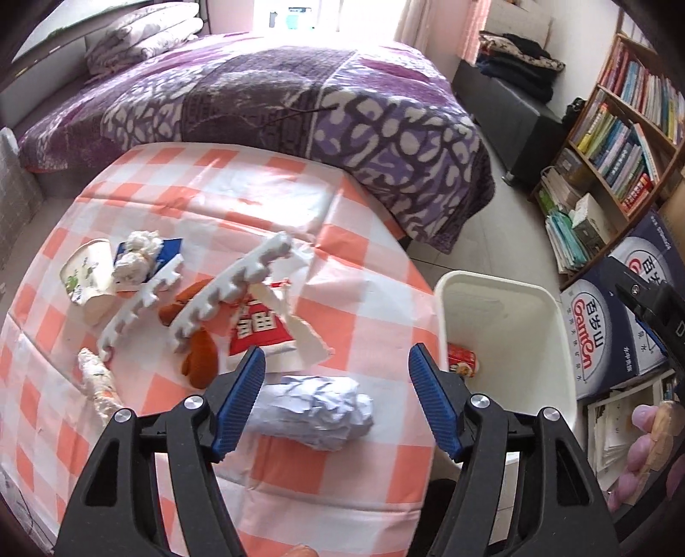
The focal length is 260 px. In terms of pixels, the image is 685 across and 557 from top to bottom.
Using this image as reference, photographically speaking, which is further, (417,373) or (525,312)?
(525,312)

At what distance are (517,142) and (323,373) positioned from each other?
1.175 meters

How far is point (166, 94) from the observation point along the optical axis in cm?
34.6

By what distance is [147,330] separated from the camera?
20.9cm

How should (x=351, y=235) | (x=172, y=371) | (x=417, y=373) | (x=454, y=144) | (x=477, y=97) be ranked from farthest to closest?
(x=477, y=97)
(x=454, y=144)
(x=351, y=235)
(x=172, y=371)
(x=417, y=373)

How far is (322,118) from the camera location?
1.172 feet

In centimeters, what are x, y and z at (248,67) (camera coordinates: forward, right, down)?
(39.1, -18.6, -45.4)

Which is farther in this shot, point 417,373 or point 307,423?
point 307,423

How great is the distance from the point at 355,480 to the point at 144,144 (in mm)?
643

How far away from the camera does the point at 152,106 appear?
345 mm

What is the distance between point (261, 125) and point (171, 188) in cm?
18.2

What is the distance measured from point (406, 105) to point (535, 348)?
43.8cm

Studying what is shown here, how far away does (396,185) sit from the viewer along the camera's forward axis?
39.5 centimetres

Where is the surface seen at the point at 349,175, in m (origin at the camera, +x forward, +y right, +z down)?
(0.407, 0.019, -0.177)

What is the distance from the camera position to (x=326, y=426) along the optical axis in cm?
16.0

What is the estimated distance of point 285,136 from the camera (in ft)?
1.240

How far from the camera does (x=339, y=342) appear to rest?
0.232 m
